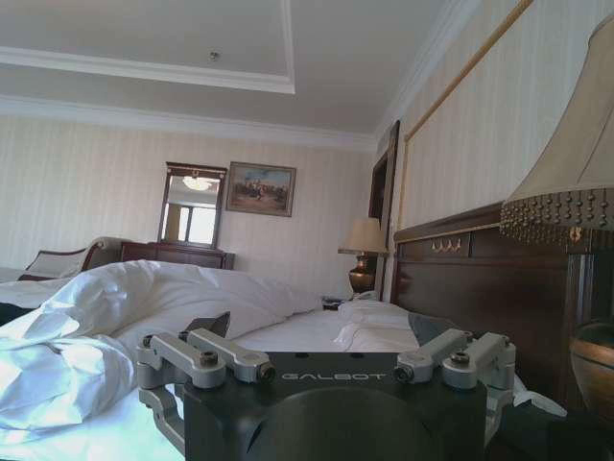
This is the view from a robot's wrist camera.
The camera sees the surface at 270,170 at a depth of 4.5 meters.
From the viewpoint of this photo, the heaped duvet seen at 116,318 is 1.0 meters away.
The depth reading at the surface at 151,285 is 1.2 meters.
